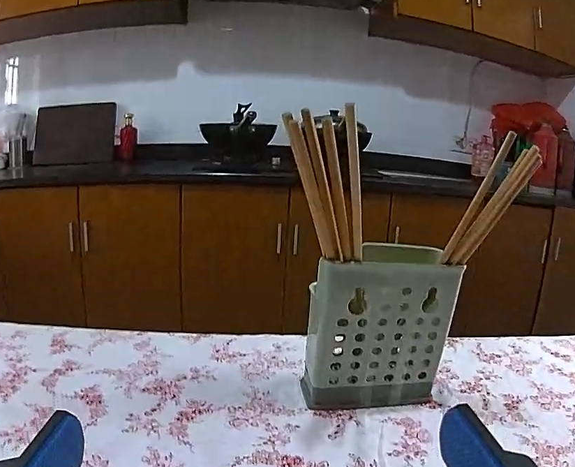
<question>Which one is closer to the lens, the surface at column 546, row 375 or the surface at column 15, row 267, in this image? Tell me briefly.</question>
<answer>That would be the surface at column 546, row 375.</answer>
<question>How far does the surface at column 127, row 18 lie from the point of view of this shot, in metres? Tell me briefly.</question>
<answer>Somewhere near 1.69 metres.</answer>
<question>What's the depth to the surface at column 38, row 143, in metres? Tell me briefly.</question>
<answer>About 1.78 metres.</answer>
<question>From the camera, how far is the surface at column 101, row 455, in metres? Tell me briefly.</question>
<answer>Somewhere near 0.27 metres.</answer>
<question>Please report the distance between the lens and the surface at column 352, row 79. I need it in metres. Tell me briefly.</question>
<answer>About 1.98 metres.</answer>
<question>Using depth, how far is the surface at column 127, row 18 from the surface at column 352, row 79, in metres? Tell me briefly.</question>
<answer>1.09 metres</answer>
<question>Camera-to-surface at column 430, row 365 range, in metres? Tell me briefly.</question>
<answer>That's 0.38 metres.</answer>
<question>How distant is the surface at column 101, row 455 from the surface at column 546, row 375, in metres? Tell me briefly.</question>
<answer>roughly 0.49 metres</answer>
